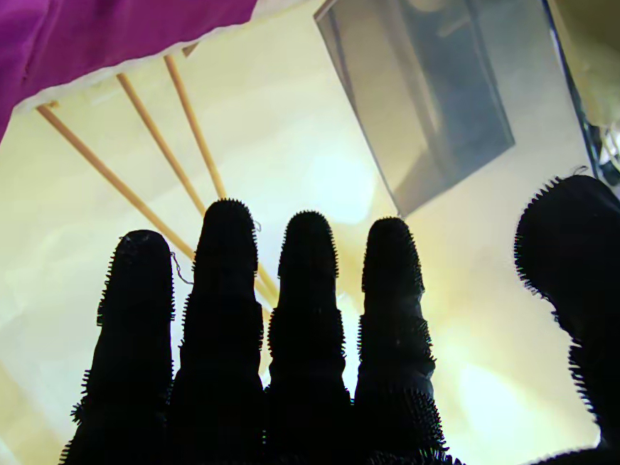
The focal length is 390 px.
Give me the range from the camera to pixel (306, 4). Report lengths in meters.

~0.583 meters

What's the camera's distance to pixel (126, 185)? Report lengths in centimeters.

~49.7 centimeters

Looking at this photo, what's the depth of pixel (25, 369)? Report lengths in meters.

~0.412 meters

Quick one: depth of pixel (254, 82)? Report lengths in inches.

~22.1 inches

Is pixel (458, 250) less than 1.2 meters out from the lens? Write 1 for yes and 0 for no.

1

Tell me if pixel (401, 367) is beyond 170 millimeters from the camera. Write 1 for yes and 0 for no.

0

